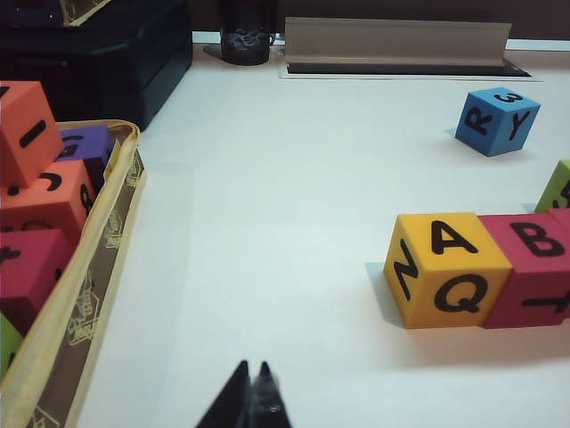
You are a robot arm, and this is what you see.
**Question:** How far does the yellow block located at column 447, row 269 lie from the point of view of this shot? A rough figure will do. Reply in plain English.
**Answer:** Its depth is about 219 mm.

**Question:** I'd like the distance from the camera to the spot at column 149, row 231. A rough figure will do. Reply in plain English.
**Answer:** I'd estimate 310 mm.

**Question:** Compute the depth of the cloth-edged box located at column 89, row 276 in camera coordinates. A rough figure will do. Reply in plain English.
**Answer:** That's 231 mm.

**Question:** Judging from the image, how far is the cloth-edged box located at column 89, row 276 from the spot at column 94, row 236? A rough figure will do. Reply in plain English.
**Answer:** About 23 mm, straight-line.

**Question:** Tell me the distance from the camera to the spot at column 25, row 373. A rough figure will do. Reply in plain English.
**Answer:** 162 mm from the camera.

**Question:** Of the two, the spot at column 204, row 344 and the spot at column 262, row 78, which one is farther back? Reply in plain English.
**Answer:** The spot at column 262, row 78 is further away.

